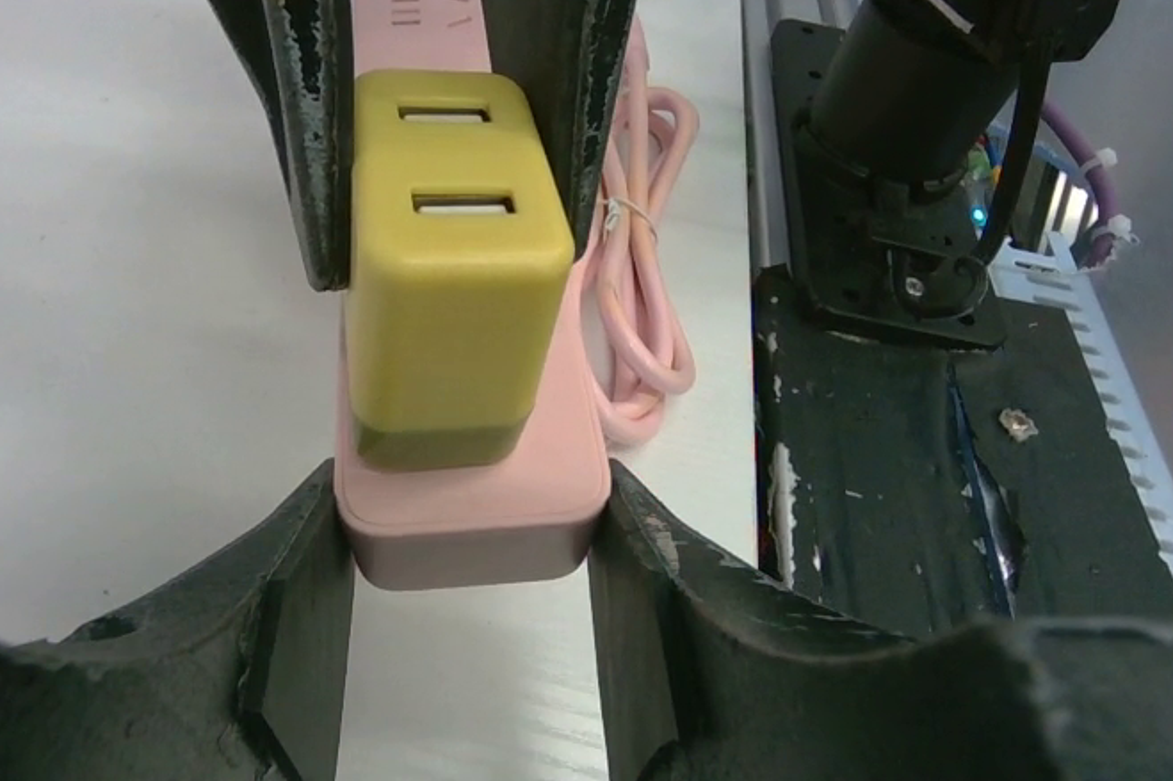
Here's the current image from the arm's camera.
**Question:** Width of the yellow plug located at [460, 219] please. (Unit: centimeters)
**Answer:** 2.4 cm

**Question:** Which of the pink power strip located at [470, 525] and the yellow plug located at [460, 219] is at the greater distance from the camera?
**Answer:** The pink power strip

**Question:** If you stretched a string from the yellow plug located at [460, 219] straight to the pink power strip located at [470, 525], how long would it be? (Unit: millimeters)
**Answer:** 49 mm

